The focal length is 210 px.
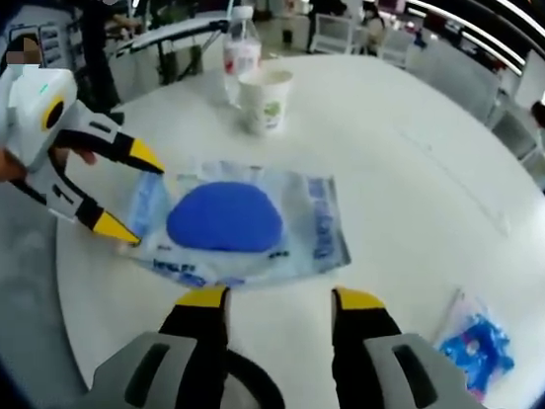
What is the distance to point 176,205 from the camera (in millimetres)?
199

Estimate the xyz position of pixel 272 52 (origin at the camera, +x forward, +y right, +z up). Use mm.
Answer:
(2855, -4, 2544)

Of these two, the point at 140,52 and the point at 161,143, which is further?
the point at 140,52

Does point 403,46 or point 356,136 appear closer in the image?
point 356,136

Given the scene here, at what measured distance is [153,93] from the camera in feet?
1.304

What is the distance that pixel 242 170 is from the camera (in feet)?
0.771

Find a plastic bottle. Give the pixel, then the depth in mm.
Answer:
(241, 55), 250 mm

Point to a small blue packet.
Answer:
(473,342)

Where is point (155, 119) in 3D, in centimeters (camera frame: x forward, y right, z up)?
(31.8, -21.6, 15.5)

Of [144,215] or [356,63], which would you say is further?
[356,63]

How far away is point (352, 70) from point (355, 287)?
2.053 ft

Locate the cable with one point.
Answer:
[270, 391]

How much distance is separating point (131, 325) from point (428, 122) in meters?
0.616

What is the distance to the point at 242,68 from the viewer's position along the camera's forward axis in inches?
10.45

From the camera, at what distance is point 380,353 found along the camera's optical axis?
4.8cm

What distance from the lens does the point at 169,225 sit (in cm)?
18.4

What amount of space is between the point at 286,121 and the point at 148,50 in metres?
1.549

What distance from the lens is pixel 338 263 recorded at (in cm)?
15.8

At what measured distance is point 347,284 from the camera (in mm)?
166

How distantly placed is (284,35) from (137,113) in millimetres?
4503
